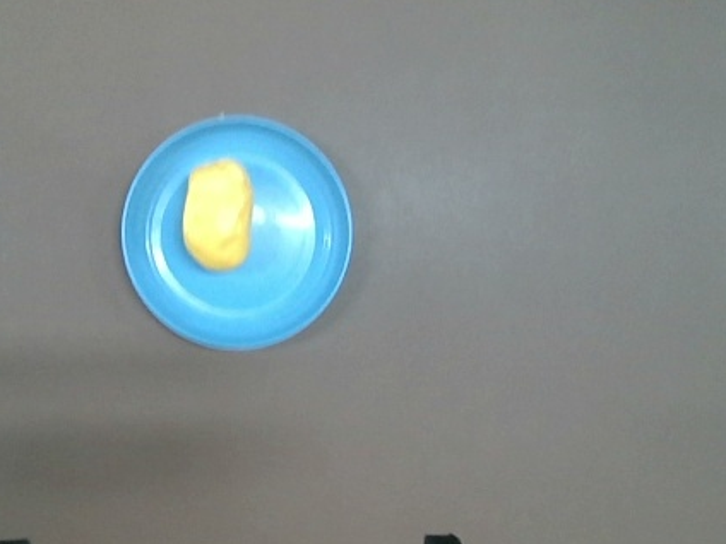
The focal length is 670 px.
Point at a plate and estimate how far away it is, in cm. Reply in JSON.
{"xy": [255, 305], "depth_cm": 58.7}
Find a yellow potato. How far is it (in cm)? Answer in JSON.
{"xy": [218, 214], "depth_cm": 54.6}
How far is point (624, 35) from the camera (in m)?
0.574
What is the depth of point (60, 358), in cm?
59.9
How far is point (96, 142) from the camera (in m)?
0.584
